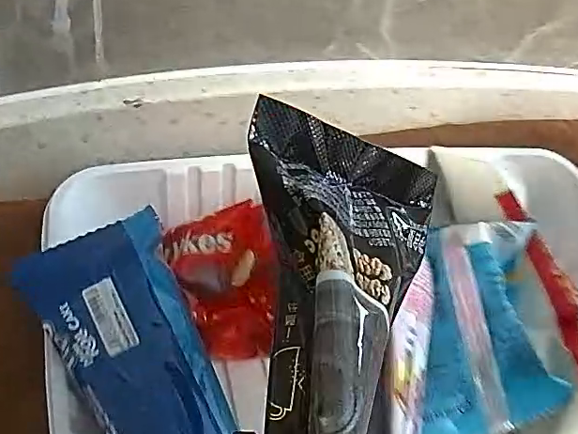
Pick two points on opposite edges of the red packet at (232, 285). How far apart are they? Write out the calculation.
True size ~ 5.4 cm
Opposite edges: (206, 214), (258, 357)
Size in the image = sqrt((258 - 206)**2 + (357 - 214)**2) = 152 px
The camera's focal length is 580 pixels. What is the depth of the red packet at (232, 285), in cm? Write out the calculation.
Distance from the camera = focal length * true size / size in the image = 580 * 5.4 / 152 = 20.6 cm
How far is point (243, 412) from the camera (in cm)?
22.3
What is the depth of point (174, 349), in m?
0.18
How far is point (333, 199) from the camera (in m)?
0.10
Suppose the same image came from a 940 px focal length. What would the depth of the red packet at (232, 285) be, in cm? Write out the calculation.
Distance from the camera = focal length * true size / size in the image = 940 * 5.4 / 152 = 33.4 cm
